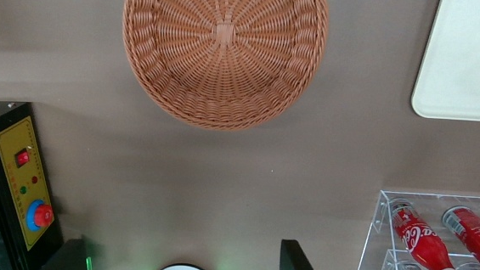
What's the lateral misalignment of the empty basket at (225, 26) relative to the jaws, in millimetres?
Roughly 38 millimetres to the right for the empty basket at (225, 26).
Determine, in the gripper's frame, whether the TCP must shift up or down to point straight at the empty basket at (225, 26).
For pointing at the empty basket at (225, 26), the required vertical shift in the end effector's frame is up.
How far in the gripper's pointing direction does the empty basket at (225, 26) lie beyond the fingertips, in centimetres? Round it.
Around 38 centimetres to go.
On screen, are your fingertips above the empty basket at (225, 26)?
No.
